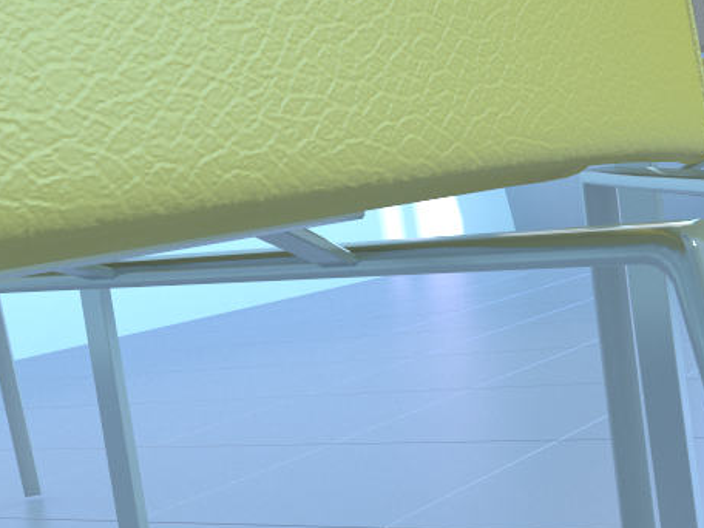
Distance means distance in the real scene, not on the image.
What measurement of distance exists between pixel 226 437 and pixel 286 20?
1.91 m

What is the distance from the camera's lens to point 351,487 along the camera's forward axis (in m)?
1.59

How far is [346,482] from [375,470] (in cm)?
6

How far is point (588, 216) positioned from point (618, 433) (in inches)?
6.0

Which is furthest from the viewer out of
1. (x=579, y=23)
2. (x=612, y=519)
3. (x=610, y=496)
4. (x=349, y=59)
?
(x=610, y=496)

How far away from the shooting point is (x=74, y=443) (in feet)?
7.37

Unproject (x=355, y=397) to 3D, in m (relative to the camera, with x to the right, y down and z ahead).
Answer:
(0.01, 0.23, 2.30)

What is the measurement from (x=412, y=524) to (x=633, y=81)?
1.11 meters

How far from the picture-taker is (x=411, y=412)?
6.75 ft

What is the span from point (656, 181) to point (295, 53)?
22.3 inches

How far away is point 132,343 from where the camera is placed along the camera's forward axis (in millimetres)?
4062

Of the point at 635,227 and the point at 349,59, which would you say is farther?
the point at 635,227

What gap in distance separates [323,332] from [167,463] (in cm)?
161

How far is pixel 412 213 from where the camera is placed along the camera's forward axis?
5686 millimetres

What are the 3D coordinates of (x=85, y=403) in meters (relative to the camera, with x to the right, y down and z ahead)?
(-0.54, 0.28, 2.76)

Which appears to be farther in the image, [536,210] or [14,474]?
[536,210]

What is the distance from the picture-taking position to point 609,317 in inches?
37.0

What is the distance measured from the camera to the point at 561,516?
4.31 ft

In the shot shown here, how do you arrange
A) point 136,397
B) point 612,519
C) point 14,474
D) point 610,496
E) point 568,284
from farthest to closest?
point 568,284 > point 136,397 > point 14,474 > point 610,496 > point 612,519

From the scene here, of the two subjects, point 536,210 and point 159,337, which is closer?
point 159,337

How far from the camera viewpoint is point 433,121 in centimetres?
23

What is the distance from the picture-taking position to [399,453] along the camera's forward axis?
69.0 inches

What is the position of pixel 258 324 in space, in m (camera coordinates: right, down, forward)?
(-0.28, 0.18, 4.06)
